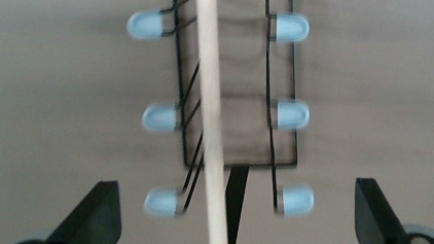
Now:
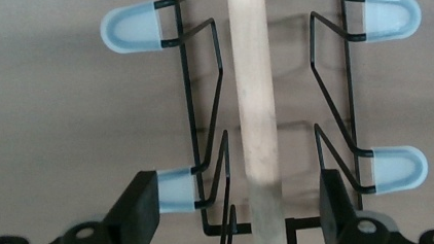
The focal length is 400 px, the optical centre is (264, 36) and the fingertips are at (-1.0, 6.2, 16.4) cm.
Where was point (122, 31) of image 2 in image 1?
[139, 26]
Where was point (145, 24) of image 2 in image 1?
[153, 23]
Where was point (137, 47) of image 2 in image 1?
[147, 36]
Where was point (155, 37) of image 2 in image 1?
[159, 31]
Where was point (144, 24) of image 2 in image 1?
[152, 23]
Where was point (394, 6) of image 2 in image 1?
[294, 23]
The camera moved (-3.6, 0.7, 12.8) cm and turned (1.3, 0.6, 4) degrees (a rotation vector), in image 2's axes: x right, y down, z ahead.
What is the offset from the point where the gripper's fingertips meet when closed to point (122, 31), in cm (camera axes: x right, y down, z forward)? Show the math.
Match in image 1: (139, 26)
Lens distortion: small, but the point shifts too little to triangulate reliably
Depth ≈ 16.2 cm
Right of the camera = (x − centre x) × depth ÷ focal length = (122 − 264) × 16.2 ÷ 400 = -5.8 cm
Down from the camera = (y − centre y) × depth ÷ focal length = (31 − 36) × 16.2 ÷ 400 = -0.2 cm
Offset = (right, down, depth) − fingertips = (-5.8, -0.2, 16.2) − (-1.0, 6.2, 16.4) = (-4.8, -6.4, -0.2) cm
Between the fingers? no
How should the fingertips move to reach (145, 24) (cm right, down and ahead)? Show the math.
Match in image 1: (153, 23)
Lens distortion: small, but the point shifts too little to triangulate reliably
Depth ≈ 16.2 cm
Right of the camera = (x − centre x) × depth ÷ focal length = (145 − 264) × 16.2 ÷ 400 = -4.8 cm
Down from the camera = (y − centre y) × depth ÷ focal length = (24 − 36) × 16.2 ÷ 400 = -0.5 cm
Offset = (right, down, depth) − fingertips = (-4.8, -0.5, 16.2) − (-1.0, 6.2, 16.4) = (-3.8, -6.7, -0.2) cm
Between the fingers? no
